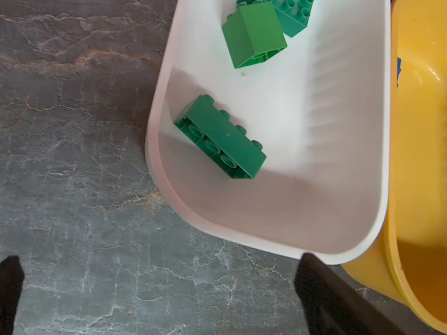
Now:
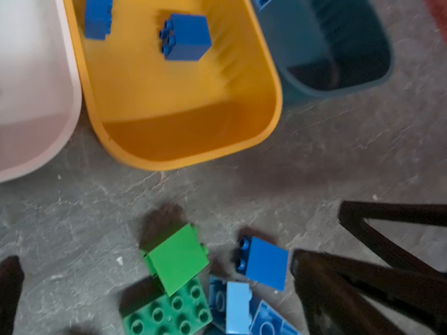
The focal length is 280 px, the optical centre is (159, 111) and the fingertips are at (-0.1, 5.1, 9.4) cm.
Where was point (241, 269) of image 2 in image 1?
out of view
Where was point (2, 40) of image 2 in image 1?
[269, 83]
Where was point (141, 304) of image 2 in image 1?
out of view
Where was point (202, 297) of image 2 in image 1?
out of view
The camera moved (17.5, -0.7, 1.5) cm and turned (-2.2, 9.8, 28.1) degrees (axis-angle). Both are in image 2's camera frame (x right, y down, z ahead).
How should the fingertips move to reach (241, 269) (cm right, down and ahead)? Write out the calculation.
Match in image 1: out of view, so can't triangulate
Depth ≈ 24.2 cm
Right of the camera ≈ 7.1 cm
Down from the camera ≈ 12.8 cm
From the fingertips = (right, down, depth) - fingertips = (7.1, 12.8, 24.2) - (-0.1, 5.1, 9.4) = (7.2, 7.7, 14.8) cm
Would closing now pinch that exact spot? no
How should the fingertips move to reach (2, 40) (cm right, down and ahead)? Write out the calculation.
Match in image 1: (269, 83)
Lens distortion: small
Corrected for the turn = (269, 83) rotated by (2.2, -9.8, -28.1) degrees = (192, 38)
Disparity in x = 192 - 2 = 190 px
Pixels from centre = 192 - 159 = 33 px
Depth = (focal length * move right - pixels from centre * move ahead) / disparity = (280 * 17.5 - 33 * 1.5) / 190 = (4900 - 49.5) / 190 = 4850.5 / 190 = 25.5 cm
Right of the camera ≈ -14.3 cm
Down from the camera ≈ -6.1 cm
From the fingertips = (right, down, depth) - fingertips = (-14.3, -6.1, 25.5) - (-0.1, 5.1, 9.4) = (-14.2, -11.2, 16.1) cm
Would closing now pinch that exact spot? no
